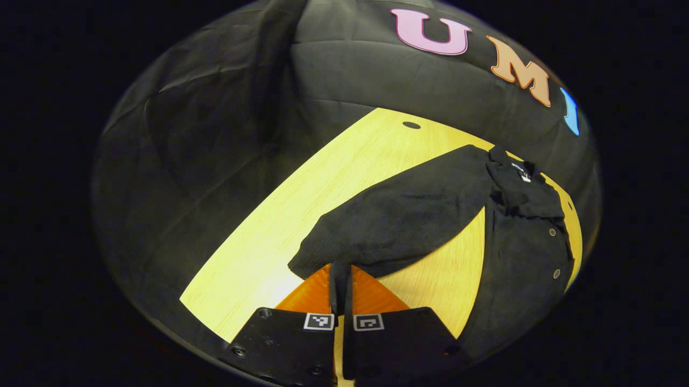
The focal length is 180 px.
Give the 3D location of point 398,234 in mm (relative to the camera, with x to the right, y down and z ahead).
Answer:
(54, 44, 161)

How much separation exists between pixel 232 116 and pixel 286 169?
1.143ft

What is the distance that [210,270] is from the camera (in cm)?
11.2

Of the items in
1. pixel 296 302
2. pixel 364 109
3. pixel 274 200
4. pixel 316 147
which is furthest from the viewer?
pixel 316 147

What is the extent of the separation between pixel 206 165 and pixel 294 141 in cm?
42.1

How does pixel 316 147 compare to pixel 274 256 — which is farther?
pixel 316 147

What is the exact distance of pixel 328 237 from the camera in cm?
15.6

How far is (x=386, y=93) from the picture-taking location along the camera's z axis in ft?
1.72

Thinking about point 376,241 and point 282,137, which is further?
point 282,137

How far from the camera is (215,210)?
0.40m

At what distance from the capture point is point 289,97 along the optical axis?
23.61 inches

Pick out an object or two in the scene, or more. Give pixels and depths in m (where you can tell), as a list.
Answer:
- light wooden table (344, 172): 0.238 m
- black button-up shirt (525, 242)

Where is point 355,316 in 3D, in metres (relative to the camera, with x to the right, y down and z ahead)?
(0.005, 0.063, 0.059)

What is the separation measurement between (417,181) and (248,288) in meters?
0.24

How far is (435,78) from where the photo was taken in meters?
0.41

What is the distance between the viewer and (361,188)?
8.42 inches

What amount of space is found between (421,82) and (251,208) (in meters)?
0.81

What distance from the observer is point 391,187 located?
0.684ft
